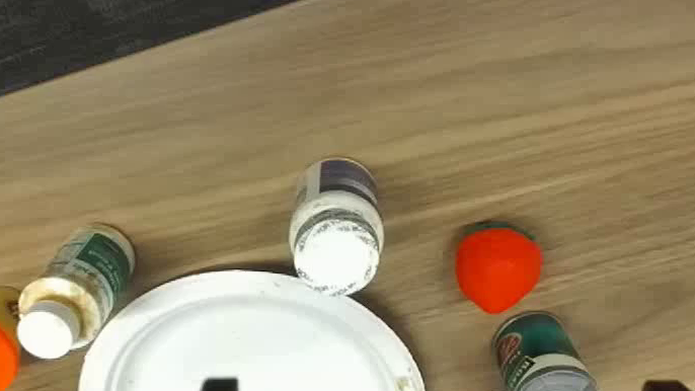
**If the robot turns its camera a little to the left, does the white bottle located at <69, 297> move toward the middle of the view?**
yes

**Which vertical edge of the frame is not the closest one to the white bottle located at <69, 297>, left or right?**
right

